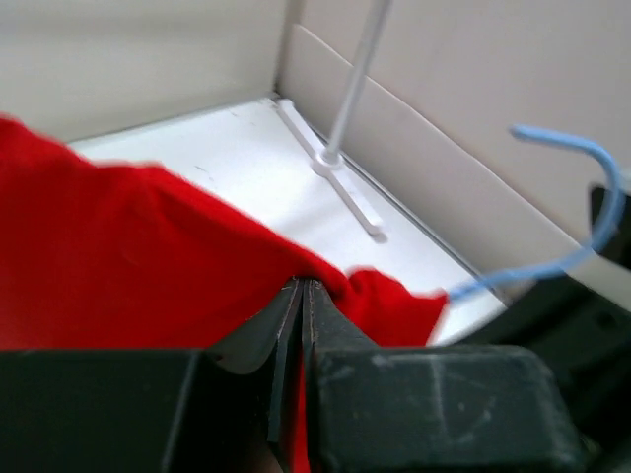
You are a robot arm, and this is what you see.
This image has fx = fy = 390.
| farther of the point at (210,339) and the point at (184,18) | point at (184,18) |
| depth of the point at (538,231) (m) | 0.64 |
| the point at (356,204) depth from viewpoint (m) | 0.69 |
| range to the point at (186,324) (m) | 0.15 |
| depth to the point at (84,280) (m) | 0.15 |
| the point at (68,165) z-depth (m) | 0.13 |
| distance from the point at (356,204) to the point at (68,165) (m) | 0.58 |
